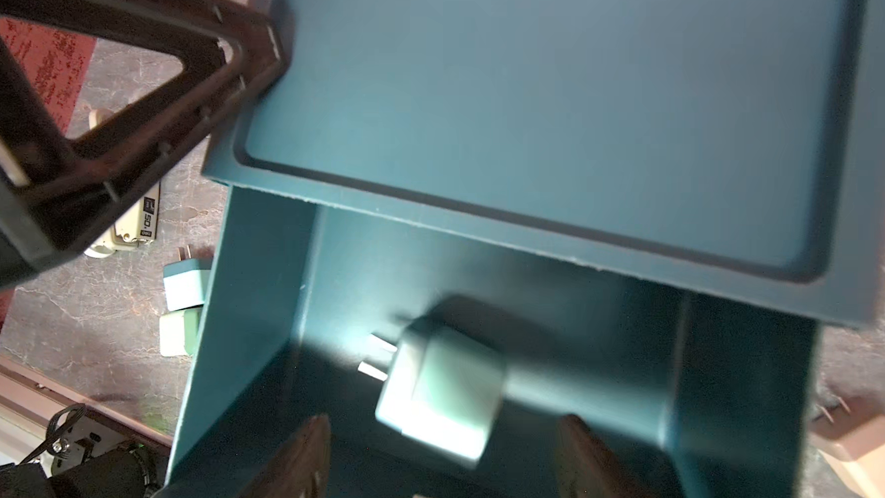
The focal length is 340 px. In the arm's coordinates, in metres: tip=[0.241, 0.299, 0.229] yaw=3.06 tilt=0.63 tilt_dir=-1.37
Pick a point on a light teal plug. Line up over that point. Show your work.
Light teal plug: at (441, 388)
Going straight down, the gripper lands at: (458, 397)
Gap right in the picture: about -0.007 m
Gap up in the picture: about 0.003 m
Picture right, in the arm's axes = (cos(yaw), sin(yaw)) = (cos(3.06), sin(3.06)) = (-0.997, 0.082)
Picture up, in the arm's axes = (-sin(yaw), cos(yaw)) = (-0.082, -0.997)
Move = gap right * picture right + gap up * picture up = -0.007 * (-0.997, 0.082) + 0.003 * (-0.082, -0.997) = (0.007, -0.004) m
Goal = tip + move = (0.241, 0.299) + (0.007, -0.004) = (0.248, 0.295) m
Length of the move = sqrt(0.007^2 + (-0.004)^2) = 0.008 m
Already lined up (within 0.02 m)? 0.008 < 0.02, so yes
